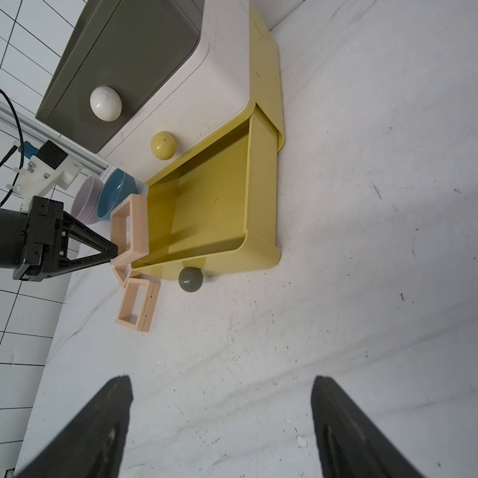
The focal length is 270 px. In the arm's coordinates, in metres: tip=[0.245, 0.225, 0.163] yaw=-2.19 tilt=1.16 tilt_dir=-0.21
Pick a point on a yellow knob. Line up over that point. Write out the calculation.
Yellow knob: pixel (163, 140)
Going straight down, the gripper lands at: (364, 401)
Gap right in the image ≈ -0.113 m
Gap up in the image ≈ 0.230 m
Image right, in the arm's axes = (cos(yaw), sin(yaw)) = (cos(-2.19), sin(-2.19)) = (-0.580, -0.814)
Image up, in the arm's axes = (-sin(yaw), cos(yaw)) = (0.814, -0.580)
Move = gap right × image right + gap up × image up = -0.113 × (-0.580, -0.814) + 0.230 × (0.814, -0.580) = (0.253, -0.041) m
New position = tip + move = (0.245, 0.225) + (0.253, -0.041) = (0.498, 0.184) m
Distance to move = √(0.253² + (-0.041)²) = 0.256 m
Lined up already (within 0.02 m)? 0.256 ≥ 0.02, so no
